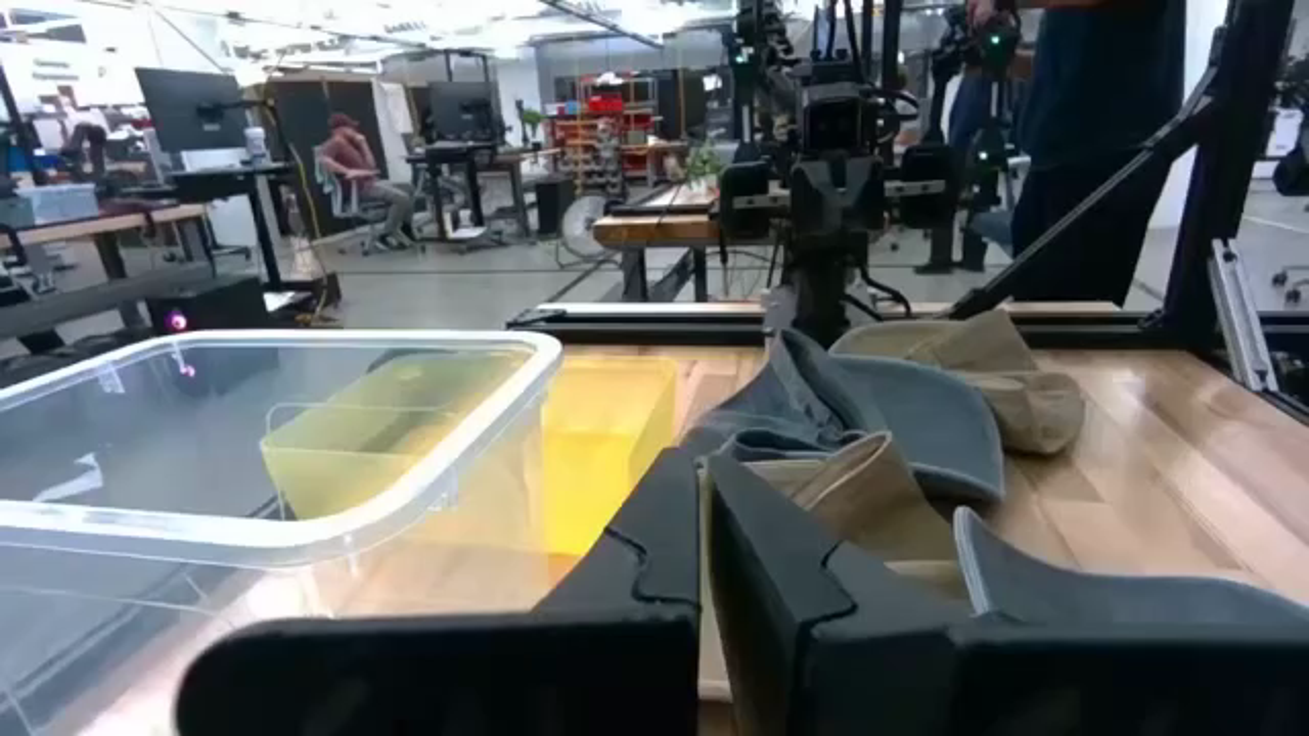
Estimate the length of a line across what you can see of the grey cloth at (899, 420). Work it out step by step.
Physical span ≈ 21.4 cm
Endpoints: (738, 391), (998, 438)
Span in the image = √((998 − 738)² + (438 − 391)²) = 264 px
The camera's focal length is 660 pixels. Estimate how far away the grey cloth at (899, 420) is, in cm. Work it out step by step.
Distance = focal length × physical span ÷ span in the image = 660 × 21.4 ÷ 264 = 53.5 cm
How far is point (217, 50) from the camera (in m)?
4.455
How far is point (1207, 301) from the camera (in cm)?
68.9
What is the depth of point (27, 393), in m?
0.323
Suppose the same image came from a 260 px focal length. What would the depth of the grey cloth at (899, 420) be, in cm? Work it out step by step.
Distance = focal length × physical span ÷ span in the image = 260 × 21.4 ÷ 264 = 21.1 cm
